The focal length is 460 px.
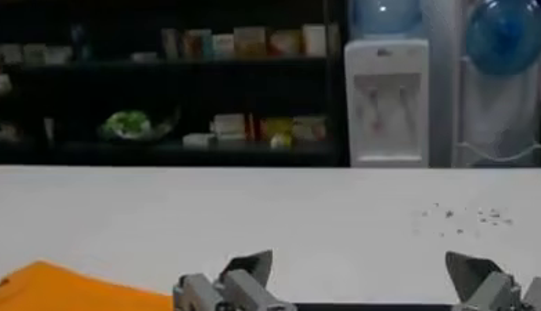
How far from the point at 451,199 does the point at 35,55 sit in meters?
2.260

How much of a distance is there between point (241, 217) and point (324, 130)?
139.9 centimetres

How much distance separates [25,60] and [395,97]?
1744 millimetres

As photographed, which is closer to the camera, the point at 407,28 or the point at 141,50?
the point at 407,28

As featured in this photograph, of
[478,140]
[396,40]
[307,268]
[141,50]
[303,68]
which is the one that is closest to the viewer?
[307,268]

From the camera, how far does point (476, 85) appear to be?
1765 mm

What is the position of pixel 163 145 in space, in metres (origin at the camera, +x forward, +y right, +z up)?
(2.261, -0.495, 0.046)

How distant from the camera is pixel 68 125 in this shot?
7.702 feet

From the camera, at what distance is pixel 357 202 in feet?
1.850

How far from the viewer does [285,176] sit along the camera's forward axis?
0.667 m

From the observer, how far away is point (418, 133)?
65.04 inches

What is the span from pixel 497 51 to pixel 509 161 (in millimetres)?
472

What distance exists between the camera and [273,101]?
7.138 ft

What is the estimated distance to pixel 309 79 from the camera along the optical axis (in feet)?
6.816

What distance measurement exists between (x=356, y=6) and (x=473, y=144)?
0.735m

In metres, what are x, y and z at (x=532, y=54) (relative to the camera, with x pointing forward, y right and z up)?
(1.442, 0.889, 0.346)

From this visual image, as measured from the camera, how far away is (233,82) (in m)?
2.205

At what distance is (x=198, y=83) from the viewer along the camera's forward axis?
226.8cm

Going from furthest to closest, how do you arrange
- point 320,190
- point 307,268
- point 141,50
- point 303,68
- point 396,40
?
point 141,50, point 303,68, point 396,40, point 320,190, point 307,268

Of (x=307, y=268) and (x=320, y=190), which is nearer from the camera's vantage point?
(x=307, y=268)

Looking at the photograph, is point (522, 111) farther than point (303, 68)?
No

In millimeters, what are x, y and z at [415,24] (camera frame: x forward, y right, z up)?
(1603, 528, 479)

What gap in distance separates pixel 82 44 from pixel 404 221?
211.2 cm
